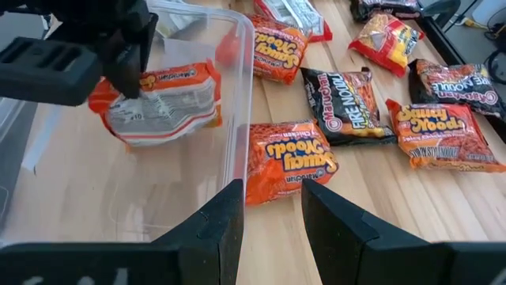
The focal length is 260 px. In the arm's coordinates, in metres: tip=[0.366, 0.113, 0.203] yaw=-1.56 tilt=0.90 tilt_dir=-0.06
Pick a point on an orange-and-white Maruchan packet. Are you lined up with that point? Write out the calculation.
Orange-and-white Maruchan packet: at (162, 100)
Going straight down, the gripper lands at: (243, 257)
Error right in the image ≈ -0.093 m
Error up in the image ≈ 0.131 m
Image right, in the arm's axes = (cos(yaw), sin(yaw)) = (cos(-1.56), sin(-1.56)) = (0.011, -1.000)
Image up, in the arm's axes = (-sin(yaw), cos(yaw)) = (1.000, 0.011)
Move = error right * image right + error up * image up = -0.093 * (0.011, -1.000) + 0.131 * (1.000, 0.011) = (0.130, 0.094) m
New position = tip + move = (0.366, 0.113) + (0.130, 0.094) = (0.496, 0.207) m
Distance to move = sqrt(0.130^2 + 0.094^2) = 0.160 m
Lined up (within 0.02 m)? 0.160 >= 0.02, so no
